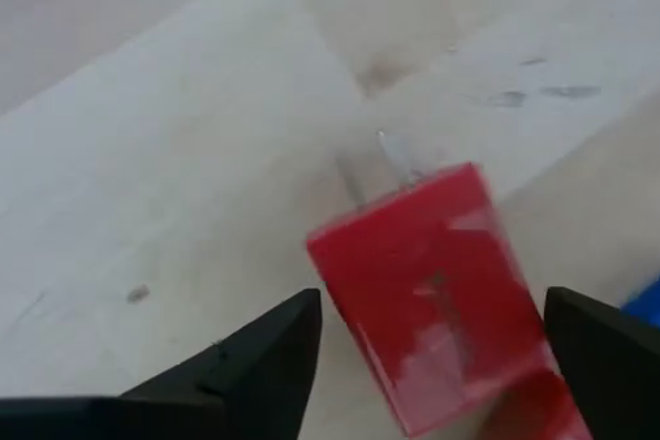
Input: Tell me the distance between the camera and the red block near x=412, y=257. I need it in cm.
Output: Around 10.0 cm.
Input: 3 cm: is the red block near x=412, y=257 wider than that?
Output: Yep.
